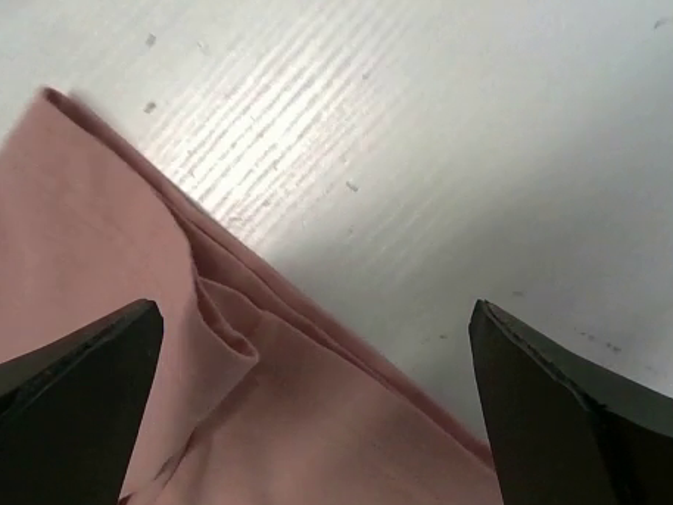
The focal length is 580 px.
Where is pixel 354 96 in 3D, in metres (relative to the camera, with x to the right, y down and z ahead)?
(0.006, -0.051, 0.189)

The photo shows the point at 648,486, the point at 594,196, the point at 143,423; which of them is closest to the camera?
the point at 648,486

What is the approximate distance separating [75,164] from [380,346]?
0.123 meters

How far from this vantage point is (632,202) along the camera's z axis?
0.611ft

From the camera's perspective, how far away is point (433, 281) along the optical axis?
0.195 meters

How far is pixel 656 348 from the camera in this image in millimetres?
192

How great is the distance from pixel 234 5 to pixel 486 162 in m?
0.097

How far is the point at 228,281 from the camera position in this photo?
19.9 cm

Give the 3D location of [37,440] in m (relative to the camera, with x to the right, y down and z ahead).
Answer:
(-0.047, 0.030, 0.090)

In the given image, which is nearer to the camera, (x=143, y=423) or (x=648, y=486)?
(x=648, y=486)

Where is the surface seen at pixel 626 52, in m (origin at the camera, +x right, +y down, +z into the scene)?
(0.092, -0.063, 0.180)

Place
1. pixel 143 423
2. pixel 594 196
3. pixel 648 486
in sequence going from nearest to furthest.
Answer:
pixel 648 486 → pixel 594 196 → pixel 143 423

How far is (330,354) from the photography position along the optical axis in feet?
0.657

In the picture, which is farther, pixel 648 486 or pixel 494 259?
pixel 494 259

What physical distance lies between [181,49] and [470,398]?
15.4 cm

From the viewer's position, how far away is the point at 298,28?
18.8 centimetres

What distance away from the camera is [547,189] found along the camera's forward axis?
18.8 centimetres

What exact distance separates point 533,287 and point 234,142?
0.366ft

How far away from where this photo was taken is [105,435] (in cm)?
11.5

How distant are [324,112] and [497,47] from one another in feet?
0.193

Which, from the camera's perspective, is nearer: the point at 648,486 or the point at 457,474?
the point at 648,486

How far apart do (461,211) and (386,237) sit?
1.04 inches

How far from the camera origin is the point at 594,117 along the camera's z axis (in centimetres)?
18.4
